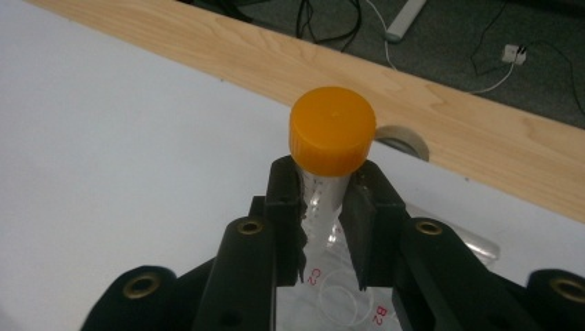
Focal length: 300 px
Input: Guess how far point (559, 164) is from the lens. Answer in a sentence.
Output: The estimated depth of point (559, 164) from the camera is 22.0 centimetres.
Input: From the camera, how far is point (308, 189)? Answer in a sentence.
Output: From the lens, point (308, 189) is about 8.0 centimetres away.
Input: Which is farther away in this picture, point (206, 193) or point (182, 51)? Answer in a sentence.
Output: Between point (206, 193) and point (182, 51), the one lying at greater depth is point (182, 51).
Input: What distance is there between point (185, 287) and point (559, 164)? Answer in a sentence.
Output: The distance from point (185, 287) to point (559, 164) is 27.1 centimetres.
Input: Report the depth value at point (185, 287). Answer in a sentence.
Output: The range from the camera to point (185, 287) is 6.4 centimetres.
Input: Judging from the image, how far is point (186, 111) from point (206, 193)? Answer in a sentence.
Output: Point (186, 111) and point (206, 193) sit about 7.8 centimetres from each other.
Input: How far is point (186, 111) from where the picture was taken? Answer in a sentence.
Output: Point (186, 111) sits 23.9 centimetres from the camera.
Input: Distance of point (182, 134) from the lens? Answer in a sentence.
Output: The depth at point (182, 134) is 22.7 centimetres.
